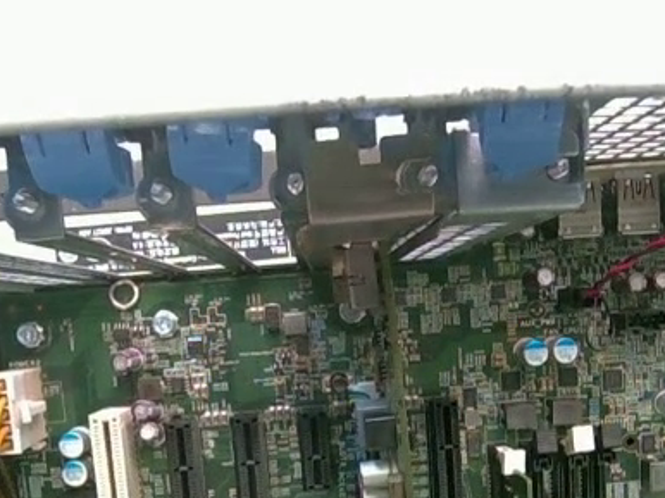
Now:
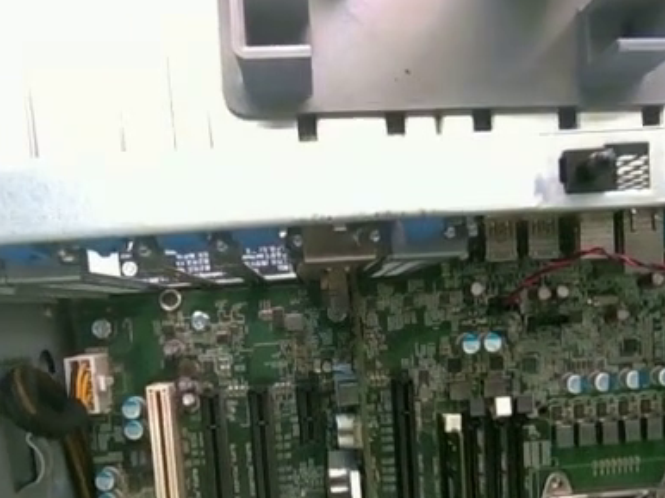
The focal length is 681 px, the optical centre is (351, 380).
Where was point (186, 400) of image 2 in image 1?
[146, 432]
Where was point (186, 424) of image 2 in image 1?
[148, 463]
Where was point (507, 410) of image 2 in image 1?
[588, 444]
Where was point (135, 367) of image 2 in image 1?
[77, 387]
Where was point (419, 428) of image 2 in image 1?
[464, 465]
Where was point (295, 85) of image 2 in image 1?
hidden
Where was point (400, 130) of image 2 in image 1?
hidden
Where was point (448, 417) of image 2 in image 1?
[508, 453]
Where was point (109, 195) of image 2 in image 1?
out of view
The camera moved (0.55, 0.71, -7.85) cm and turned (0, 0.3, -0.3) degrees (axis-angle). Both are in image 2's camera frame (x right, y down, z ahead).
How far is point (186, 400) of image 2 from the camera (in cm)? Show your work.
Same point in image 1: (146, 432)
Lens distortion: small
With the camera's turn undone = (146, 432) rotated by (0, -0.3, 0.3) degrees = (142, 431)
Disparity in x = 142 - 186 = -44 px
Pixels from centre = 142 - 351 = -209 px
Depth = (focal length × move right - pixels from centre × move ahead) / disparity = (681 × 0.55 - (-209) × (-7.85)) / (-44) = (374.55 - 1640.65) / (-44) = -1266.1 / (-44) = 28.8 cm
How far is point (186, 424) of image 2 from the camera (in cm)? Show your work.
Same point in image 1: (148, 463)
Lens distortion: small
With the camera's turn undone = (148, 463) rotated by (0, -0.3, 0.3) degrees = (144, 462)
Disparity in x = 144 - 186 = -42 px
Pixels from centre = 144 - 351 = -207 px
Depth = (focal length × move right - pixels from centre × move ahead) / disparity = (681 × 0.55 - (-207) × (-7.85)) / (-42) = (374.55 - 1624.95) / (-42) = -1250.4 / (-42) = 29.8 cm
